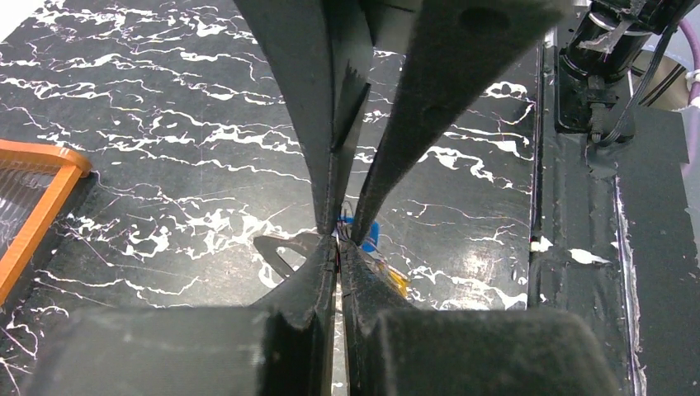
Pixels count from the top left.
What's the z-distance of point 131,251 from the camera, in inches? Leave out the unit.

12.7

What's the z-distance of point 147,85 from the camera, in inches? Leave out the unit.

16.9

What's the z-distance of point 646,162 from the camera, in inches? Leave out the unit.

12.9

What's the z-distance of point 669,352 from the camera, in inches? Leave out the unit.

9.9

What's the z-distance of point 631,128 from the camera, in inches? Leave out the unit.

13.5

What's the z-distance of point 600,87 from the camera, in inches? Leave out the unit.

14.4

